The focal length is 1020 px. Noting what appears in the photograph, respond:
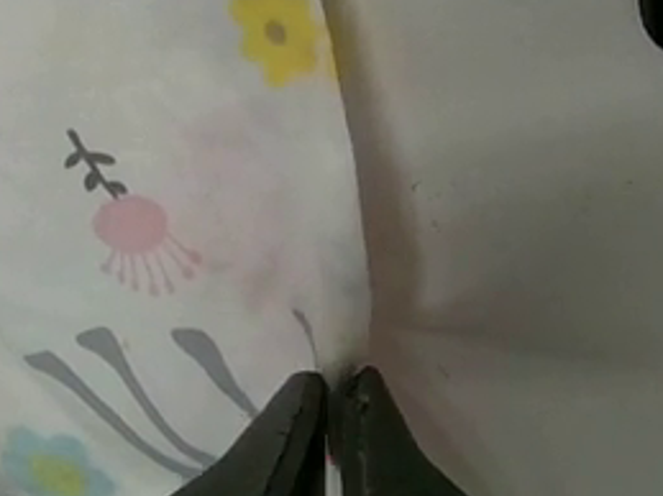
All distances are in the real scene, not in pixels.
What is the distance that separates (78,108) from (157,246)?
26 mm

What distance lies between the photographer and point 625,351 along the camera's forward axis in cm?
14.7

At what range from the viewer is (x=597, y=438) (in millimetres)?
158

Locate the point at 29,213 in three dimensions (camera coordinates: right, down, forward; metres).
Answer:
(-0.054, -0.006, 0.183)

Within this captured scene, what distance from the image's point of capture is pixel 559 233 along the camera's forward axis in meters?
0.142

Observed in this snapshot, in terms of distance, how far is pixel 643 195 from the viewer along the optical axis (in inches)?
5.26

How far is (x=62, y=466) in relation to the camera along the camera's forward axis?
219mm

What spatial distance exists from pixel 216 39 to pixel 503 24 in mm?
43

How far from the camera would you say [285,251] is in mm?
162

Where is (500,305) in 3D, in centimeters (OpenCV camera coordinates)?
(2.6, 0.9, 15.2)

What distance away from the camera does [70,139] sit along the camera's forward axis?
0.170m

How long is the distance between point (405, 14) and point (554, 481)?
3.21 inches

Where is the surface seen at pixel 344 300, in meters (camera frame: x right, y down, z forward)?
(0.002, 0.008, 0.161)

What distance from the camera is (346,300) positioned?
0.529 ft

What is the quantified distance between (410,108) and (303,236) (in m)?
0.029

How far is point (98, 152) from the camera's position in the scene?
16.8cm

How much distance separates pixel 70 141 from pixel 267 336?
0.046 m
